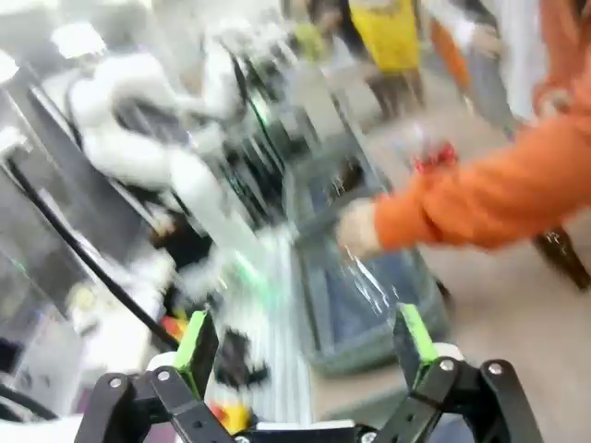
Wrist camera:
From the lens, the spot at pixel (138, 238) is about 3.990 meters away.
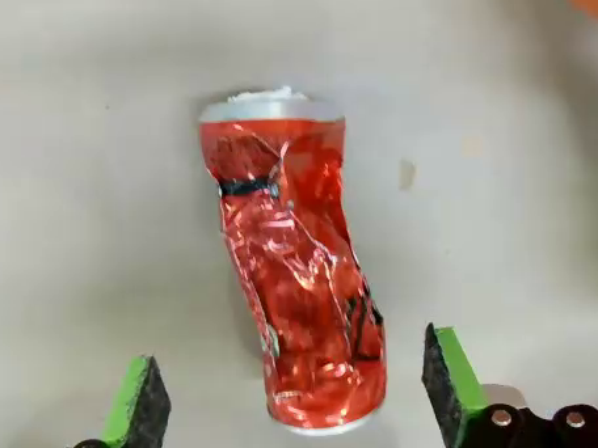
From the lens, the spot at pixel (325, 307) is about 0.169 meters away.
